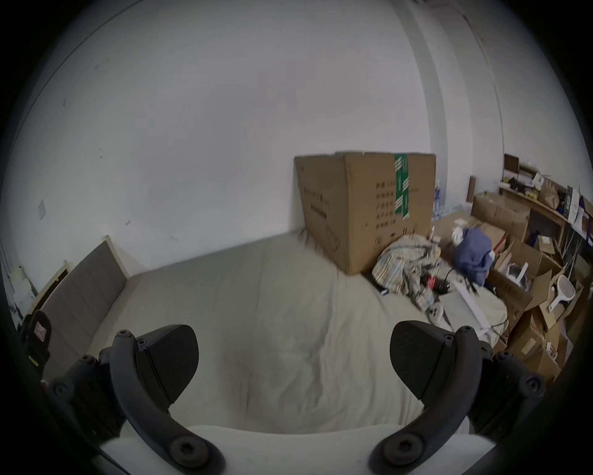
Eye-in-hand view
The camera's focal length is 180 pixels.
the point at [323, 228] camera distance: 88.9 cm
depth at the point at [391, 312]: 51.2 cm
Euclidean distance the point at [382, 254] to the point at [429, 132]: 161.3 cm
range to the point at [334, 299]: 61.9 cm
